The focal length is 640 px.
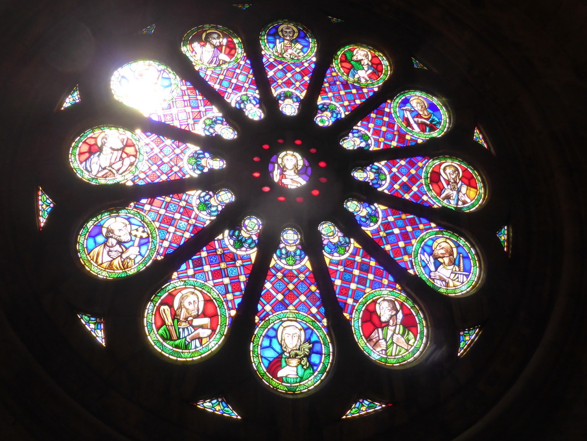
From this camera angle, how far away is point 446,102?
8192 mm

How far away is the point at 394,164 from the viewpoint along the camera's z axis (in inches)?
305

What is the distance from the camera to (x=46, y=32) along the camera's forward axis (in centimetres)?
694

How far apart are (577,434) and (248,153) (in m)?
4.46

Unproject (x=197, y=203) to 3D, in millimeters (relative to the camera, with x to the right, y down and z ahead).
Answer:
(-1059, -183, 7086)

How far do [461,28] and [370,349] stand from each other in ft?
14.4

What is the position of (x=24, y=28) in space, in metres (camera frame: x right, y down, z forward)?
(-2.89, -2.05, 6.80)

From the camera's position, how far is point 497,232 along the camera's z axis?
24.3 ft

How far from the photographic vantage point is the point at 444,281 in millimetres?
7057

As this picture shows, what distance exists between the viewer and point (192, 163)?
7.30 metres

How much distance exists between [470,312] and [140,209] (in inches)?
144

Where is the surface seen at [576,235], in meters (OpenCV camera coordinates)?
(3.14, 0.17, 7.17)

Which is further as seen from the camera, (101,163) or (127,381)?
(101,163)

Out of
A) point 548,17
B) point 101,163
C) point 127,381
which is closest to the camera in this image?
point 127,381

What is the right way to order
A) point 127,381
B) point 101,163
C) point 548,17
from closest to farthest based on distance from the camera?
point 127,381, point 101,163, point 548,17

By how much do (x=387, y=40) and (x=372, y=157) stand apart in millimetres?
1747

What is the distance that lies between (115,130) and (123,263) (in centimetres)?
164

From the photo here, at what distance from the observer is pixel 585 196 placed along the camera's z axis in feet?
24.3

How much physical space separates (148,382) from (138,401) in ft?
0.62

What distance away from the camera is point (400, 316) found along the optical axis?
6766 mm

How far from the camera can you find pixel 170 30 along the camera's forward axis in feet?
25.7

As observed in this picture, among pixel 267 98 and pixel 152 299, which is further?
pixel 267 98
